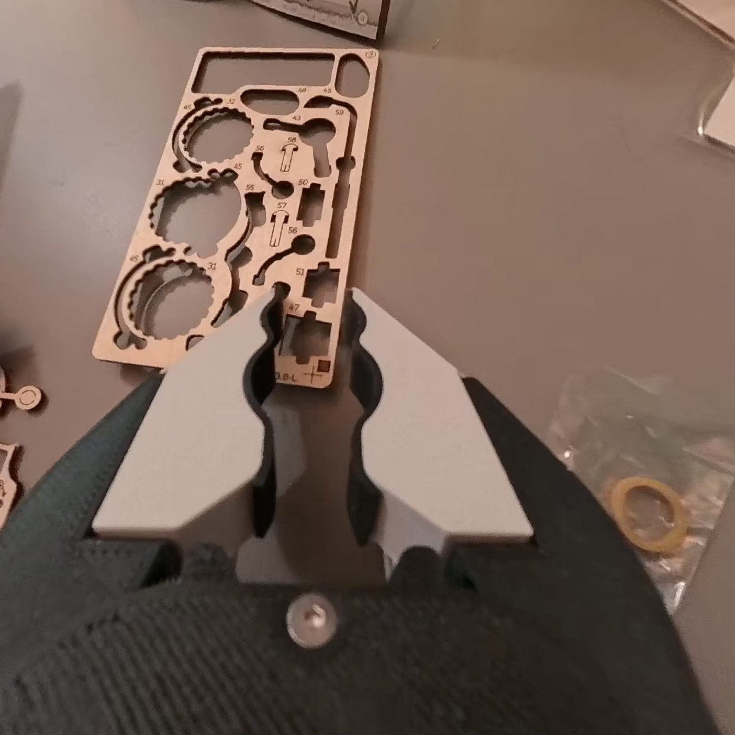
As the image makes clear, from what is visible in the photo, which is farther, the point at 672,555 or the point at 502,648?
the point at 672,555

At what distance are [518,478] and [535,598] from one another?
0.064ft

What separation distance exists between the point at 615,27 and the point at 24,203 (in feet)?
0.931

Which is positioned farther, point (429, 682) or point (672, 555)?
point (672, 555)

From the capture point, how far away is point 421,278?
0.542 feet

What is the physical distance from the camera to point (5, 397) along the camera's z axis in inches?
5.75

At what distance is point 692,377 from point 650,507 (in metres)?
0.047

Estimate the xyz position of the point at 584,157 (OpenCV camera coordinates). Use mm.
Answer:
(87, -88, 178)

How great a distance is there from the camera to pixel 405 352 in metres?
0.104

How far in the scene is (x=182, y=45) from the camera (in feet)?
0.628

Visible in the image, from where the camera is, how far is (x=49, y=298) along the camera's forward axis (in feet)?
0.527

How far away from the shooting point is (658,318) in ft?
0.534

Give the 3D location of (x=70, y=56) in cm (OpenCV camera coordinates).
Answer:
(-15.9, -16.7, 18.9)

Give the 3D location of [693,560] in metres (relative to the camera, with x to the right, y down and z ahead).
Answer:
(0.094, 0.054, 0.145)

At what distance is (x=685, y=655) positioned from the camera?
0.060 meters

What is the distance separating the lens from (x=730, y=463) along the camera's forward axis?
15.2 cm

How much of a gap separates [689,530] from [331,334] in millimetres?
126

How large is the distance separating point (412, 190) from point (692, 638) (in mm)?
170

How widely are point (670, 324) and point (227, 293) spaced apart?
0.161m

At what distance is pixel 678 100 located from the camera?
0.184 m
